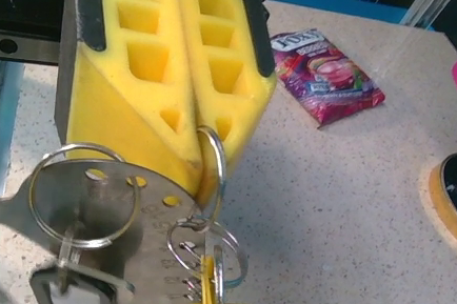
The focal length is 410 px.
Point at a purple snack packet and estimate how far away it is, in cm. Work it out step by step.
Pixel: (328, 83)
Endpoints: (281, 33), (355, 112)
Size in the image = sqrt((355 - 281)^2 + (112 - 33)^2) = 108 px
Actual size: about 14.8 cm
Depth = focal length * actual size / size in the image = 410 * 14.8 / 108 = 56.2 cm
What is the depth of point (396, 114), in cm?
56.4
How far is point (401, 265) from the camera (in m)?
0.41
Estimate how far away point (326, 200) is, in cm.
43.2
